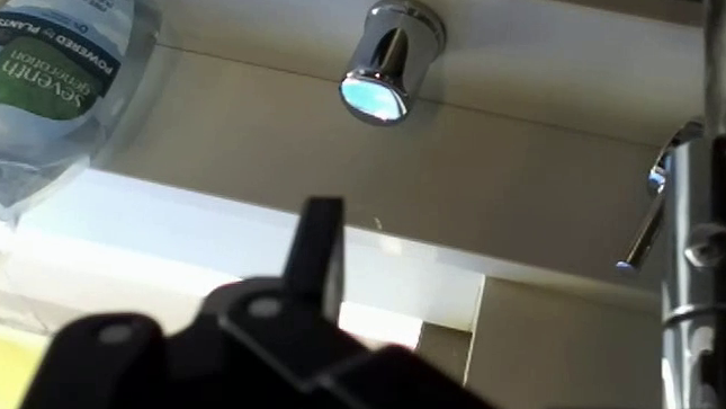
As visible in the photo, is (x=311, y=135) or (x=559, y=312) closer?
(x=559, y=312)

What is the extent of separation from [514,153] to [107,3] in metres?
0.253

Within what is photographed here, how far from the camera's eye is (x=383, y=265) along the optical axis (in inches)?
19.16

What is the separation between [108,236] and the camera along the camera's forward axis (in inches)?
21.62

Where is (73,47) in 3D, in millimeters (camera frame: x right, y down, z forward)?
(-157, -86, 456)

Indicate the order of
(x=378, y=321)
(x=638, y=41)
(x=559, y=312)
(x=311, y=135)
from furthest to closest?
(x=378, y=321), (x=311, y=135), (x=559, y=312), (x=638, y=41)

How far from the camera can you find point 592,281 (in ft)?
1.458

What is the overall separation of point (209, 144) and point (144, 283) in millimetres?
175

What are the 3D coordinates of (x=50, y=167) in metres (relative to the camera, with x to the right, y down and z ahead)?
(-0.164, -0.020, 0.445)

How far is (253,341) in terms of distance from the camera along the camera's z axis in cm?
11.0

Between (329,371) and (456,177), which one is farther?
(456,177)

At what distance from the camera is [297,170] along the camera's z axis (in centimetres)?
48.2

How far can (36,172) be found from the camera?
44.0 centimetres

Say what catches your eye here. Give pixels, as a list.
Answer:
- clear plastic bottle (48,79)

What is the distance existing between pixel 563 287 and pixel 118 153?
265 millimetres

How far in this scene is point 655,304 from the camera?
44.5cm

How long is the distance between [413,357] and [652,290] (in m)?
0.374

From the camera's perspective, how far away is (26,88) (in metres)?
0.436
